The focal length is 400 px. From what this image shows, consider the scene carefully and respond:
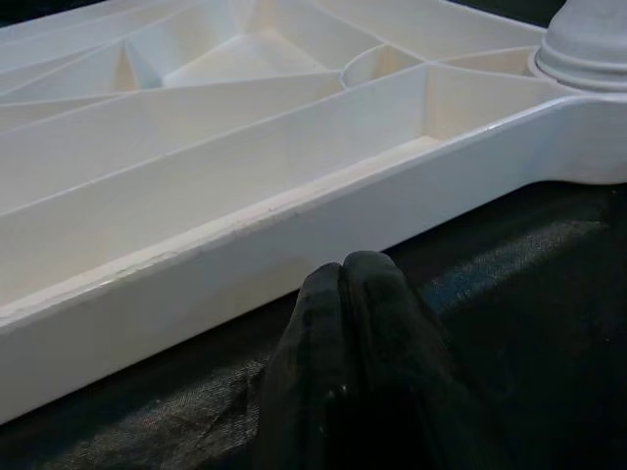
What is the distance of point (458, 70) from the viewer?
5.38 inches

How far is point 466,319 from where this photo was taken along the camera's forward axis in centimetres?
10.8

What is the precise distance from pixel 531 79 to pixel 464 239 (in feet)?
0.172

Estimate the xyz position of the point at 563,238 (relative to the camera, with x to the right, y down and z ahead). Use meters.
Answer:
(0.075, 0.002, 0.118)

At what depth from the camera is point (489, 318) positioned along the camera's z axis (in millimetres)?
106

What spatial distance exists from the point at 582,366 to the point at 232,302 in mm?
87

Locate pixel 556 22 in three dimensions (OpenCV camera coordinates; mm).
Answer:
(74, -63, 121)

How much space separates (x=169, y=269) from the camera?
9.3 centimetres

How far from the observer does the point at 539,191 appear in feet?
0.446

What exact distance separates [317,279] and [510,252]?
66 mm

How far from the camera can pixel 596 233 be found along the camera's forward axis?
4.63 inches

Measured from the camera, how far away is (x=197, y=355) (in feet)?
0.360

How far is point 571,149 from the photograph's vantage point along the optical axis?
0.397 ft

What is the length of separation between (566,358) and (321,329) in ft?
0.222

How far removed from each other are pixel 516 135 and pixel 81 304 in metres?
0.118

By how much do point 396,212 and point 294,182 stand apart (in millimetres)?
43

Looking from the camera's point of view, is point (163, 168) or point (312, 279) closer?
point (312, 279)

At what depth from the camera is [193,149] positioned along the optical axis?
0.412ft

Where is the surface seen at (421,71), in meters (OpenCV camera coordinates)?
(0.038, -0.056, 0.140)
